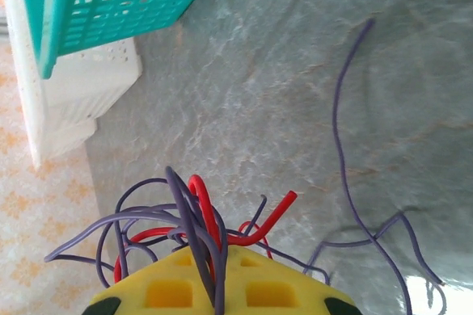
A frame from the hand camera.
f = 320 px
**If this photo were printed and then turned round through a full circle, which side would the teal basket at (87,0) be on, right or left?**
Left.

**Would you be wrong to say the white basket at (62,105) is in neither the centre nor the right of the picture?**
No.

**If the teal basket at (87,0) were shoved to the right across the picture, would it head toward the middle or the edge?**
The middle.

